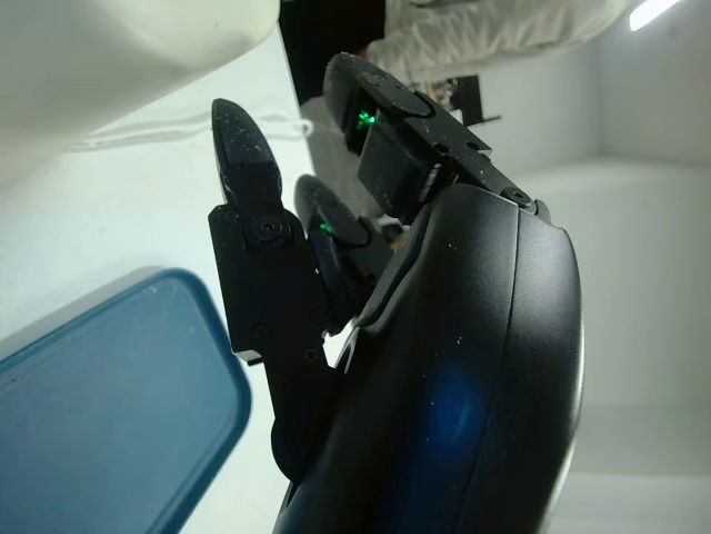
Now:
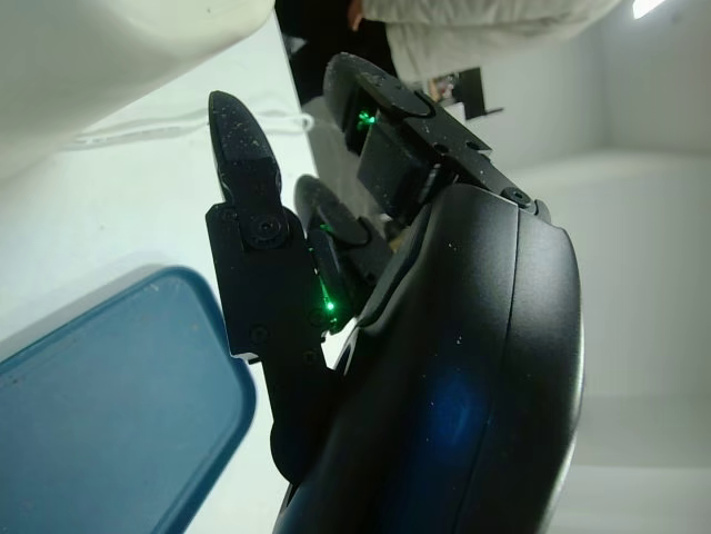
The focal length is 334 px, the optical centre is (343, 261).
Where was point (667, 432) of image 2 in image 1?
[663, 440]
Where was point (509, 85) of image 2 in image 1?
[509, 92]
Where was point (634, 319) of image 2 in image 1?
[631, 327]
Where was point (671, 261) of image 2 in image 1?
[668, 270]
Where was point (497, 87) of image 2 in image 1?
[495, 94]
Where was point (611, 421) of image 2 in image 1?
[608, 428]
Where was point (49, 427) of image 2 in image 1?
[46, 427]
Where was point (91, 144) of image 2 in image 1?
[94, 146]
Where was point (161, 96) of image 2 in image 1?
[163, 100]
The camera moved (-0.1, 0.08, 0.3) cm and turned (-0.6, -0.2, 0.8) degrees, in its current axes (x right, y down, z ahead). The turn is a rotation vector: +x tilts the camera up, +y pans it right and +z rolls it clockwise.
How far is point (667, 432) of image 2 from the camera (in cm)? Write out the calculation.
In image 1: (663, 440)
Lens distortion: too large to triangulate
Estimated depth ≈ 274.2 cm
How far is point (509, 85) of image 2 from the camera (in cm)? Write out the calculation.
In image 1: (509, 92)
Lens distortion: small
With the camera's turn undone = (509, 92) rotated by (0.6, 0.2, -0.8) degrees = (509, 85)
Shift in x = 509 - 509 = 0 px, too small to triangulate
Estimated depth ≈ 300.7 cm
